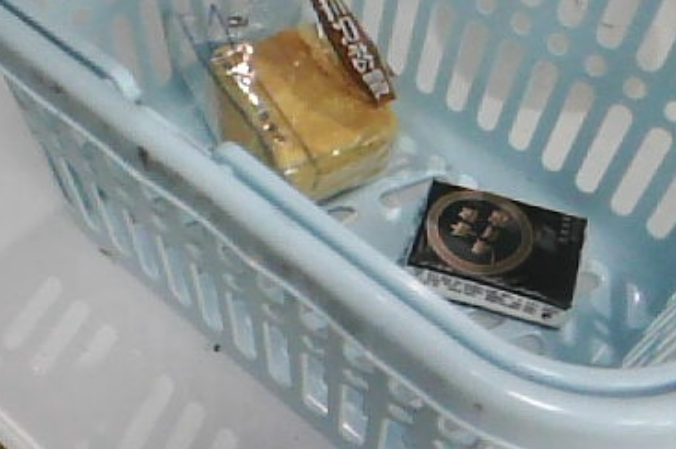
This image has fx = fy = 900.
Turn this picture through a half turn: is the dark tissue pack then on the right or left of it?
Answer: left
Is the claim 'the dark tissue pack is not on the right side of the photo' correct?
Answer: no
